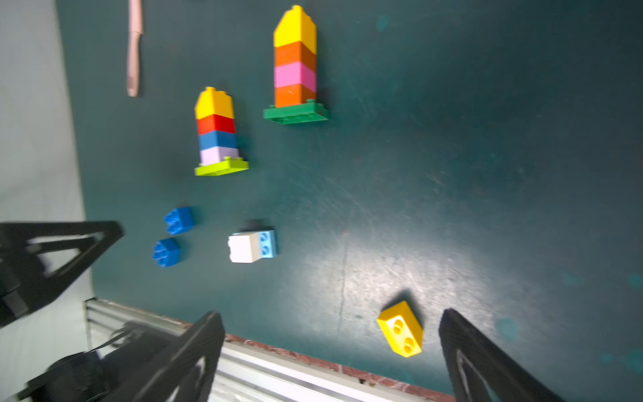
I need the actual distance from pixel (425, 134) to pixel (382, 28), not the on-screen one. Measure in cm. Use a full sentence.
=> Pixel (425, 134) and pixel (382, 28) sit about 10.7 centimetres from each other.
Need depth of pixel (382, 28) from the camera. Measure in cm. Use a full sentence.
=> Relative to the camera, pixel (382, 28) sits at a depth of 22.0 centimetres.
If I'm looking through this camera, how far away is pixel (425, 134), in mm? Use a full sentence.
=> Pixel (425, 134) lies at roughly 209 millimetres from the camera.
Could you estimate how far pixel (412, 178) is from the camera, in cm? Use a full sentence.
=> Seen from the camera, pixel (412, 178) lies at a depth of 21.6 centimetres.
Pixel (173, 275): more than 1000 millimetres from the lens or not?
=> no
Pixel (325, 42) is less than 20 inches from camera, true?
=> yes
